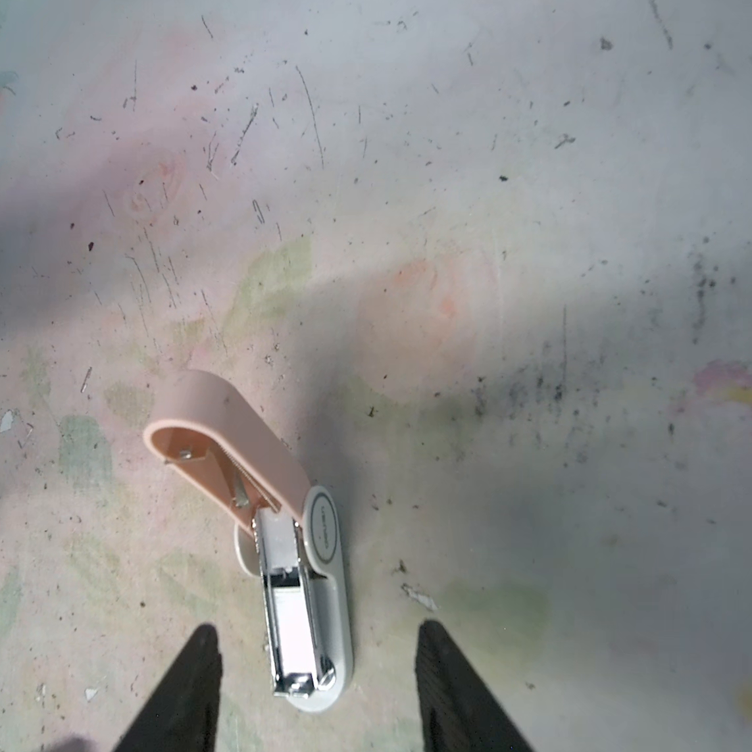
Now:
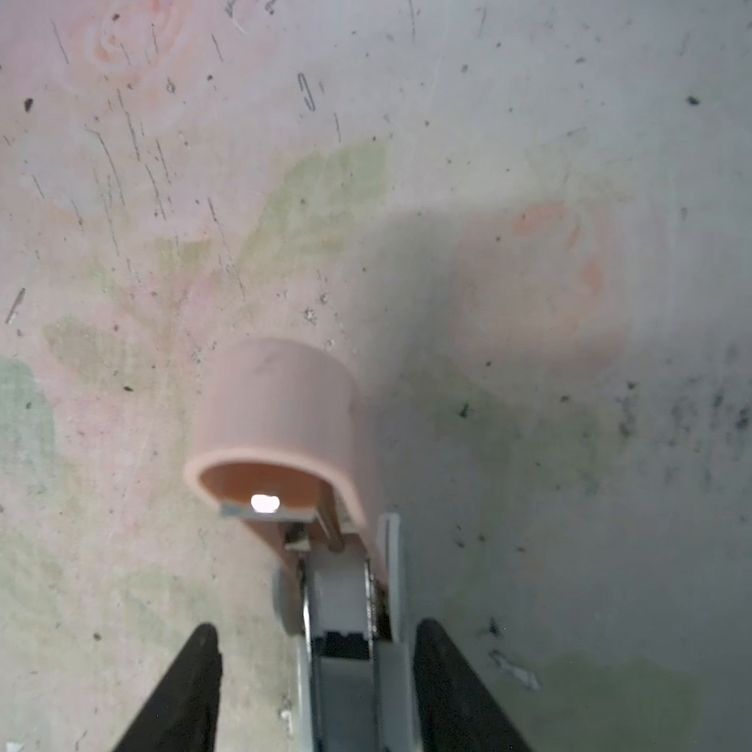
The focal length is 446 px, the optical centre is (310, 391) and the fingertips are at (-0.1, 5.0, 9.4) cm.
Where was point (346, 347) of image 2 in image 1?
[292, 378]
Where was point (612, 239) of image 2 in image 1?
[459, 279]
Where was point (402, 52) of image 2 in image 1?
[316, 176]
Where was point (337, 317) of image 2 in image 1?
[285, 358]
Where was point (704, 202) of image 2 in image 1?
[517, 245]
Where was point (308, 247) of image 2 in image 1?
[265, 313]
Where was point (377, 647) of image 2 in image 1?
[311, 579]
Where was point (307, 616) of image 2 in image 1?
[262, 560]
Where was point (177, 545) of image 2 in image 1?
[191, 532]
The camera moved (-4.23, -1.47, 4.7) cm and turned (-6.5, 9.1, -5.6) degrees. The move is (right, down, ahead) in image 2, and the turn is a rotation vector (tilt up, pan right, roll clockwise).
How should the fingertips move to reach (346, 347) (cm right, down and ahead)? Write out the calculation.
In image 1: (292, 378)
Lens distortion: small
Without the rotation = (292, 378) rotated by (6.5, -9.1, 5.6) degrees = (223, 321)
Parallax in x = 223 - 346 = -123 px
Pixels from centre = 223 - 310 = -87 px
Depth = (focal length * move right - pixels from centre * move ahead) / parallax = (446 * (-4.23) - (-87) * 4.7) / (-123) = (-1886.58 - (-408.9)) / (-123) = -1477.68 / (-123) = 12.0 cm
Right of the camera = (x - centre x) * depth / focal length = (346 - 310) * 12.0 / 446 = 1.0 cm
Down from the camera = (y - centre y) * depth / focal length = (347 - 391) * 12.0 / 446 = -1.2 cm
From the fingertips = (right, down, depth) - fingertips = (1.0, -1.2, 12.0) - (-0.1, 5.0, 9.4) = (1.1, -6.2, 2.6) cm
Between the fingers? no
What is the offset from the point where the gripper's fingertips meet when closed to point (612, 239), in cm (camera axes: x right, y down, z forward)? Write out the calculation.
In image 1: (459, 279)
Lens distortion: small
Without the rotation = (459, 279) rotated by (6.5, -9.1, 5.6) degrees = (400, 241)
Parallax in x = 400 - 612 = -212 px
Pixels from centre = 400 - 310 = 90 px
Depth = (focal length * move right - pixels from centre * move ahead) / parallax = (446 * (-4.23) - 90 * 4.7) / (-212) = (-1886.58 - 423) / (-212) = -2309.58 / (-212) = 10.9 cm
Right of the camera ~ 7.4 cm
Down from the camera ~ -3.5 cm
From the fingertips = (right, down, depth) - fingertips = (7.4, -3.5, 10.9) - (-0.1, 5.0, 9.4) = (7.5, -8.5, 1.5) cm
Between the fingers? no
